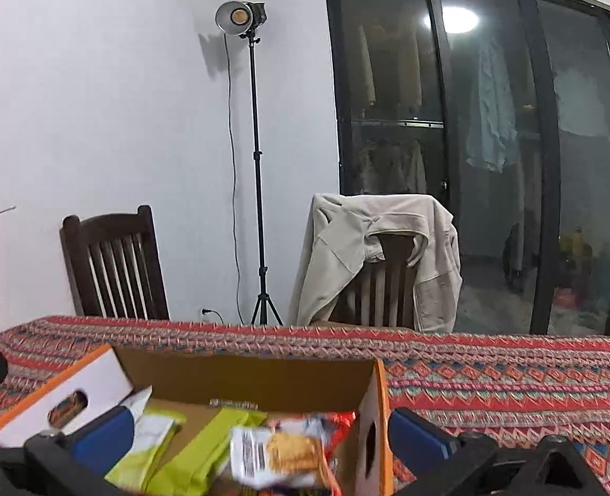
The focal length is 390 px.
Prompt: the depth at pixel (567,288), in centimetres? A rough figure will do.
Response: ~190 cm

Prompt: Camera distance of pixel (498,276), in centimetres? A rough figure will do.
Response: ~216 cm

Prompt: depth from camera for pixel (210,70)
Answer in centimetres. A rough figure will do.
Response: ~174 cm

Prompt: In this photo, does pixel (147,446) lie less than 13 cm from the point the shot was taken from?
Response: no

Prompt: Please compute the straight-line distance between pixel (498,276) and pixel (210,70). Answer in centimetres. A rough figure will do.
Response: ~196 cm

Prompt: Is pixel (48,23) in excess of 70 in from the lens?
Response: no

